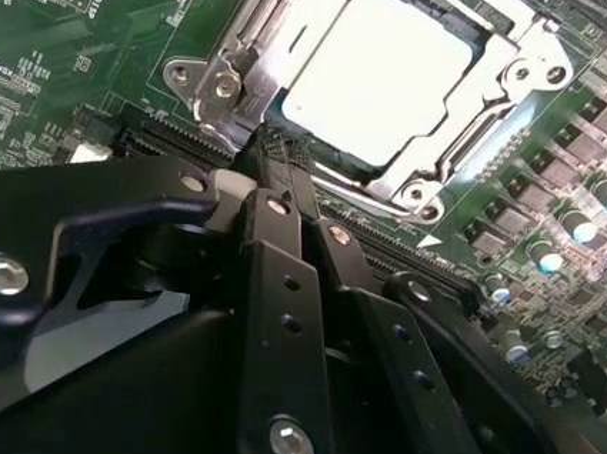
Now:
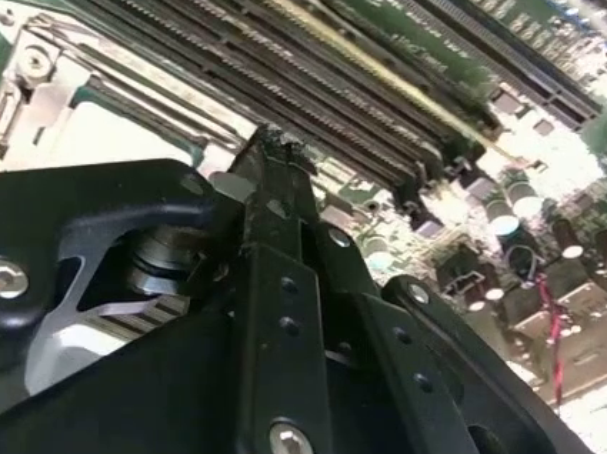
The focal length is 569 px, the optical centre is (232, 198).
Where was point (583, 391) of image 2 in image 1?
out of view
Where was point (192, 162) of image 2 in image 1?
[472, 57]
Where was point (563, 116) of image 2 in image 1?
out of view
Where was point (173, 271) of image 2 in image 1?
moved
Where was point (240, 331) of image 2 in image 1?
on the gripper
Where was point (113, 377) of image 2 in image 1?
on the gripper
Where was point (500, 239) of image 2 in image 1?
out of view
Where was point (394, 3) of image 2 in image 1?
out of view
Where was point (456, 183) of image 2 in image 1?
out of view
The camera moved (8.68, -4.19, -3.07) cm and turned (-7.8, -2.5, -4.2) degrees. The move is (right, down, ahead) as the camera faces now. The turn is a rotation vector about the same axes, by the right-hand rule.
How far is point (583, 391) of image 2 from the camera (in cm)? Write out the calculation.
In image 1: out of view, so can't triangulate
Estimated depth ≈ 18.3 cm
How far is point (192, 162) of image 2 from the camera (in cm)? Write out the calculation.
In image 1: (472, 57)
Lens distortion: small
With the camera's turn undone = (472, 57) rotated by (7.8, 2.5, 4.2) degrees = (526, -12)
Disparity in x = 526 − 192 = 334 px
Pixels from centre = 526 − 232 = 294 px
Depth = (focal length × move right − pixels from centre × move ahead) / disparity = (569 × 8.68 − 294 × (-3.07)) / 334 = (4938.92 − (-902.58)) / 334 = 5841.5 / 334 = 17.5 cm
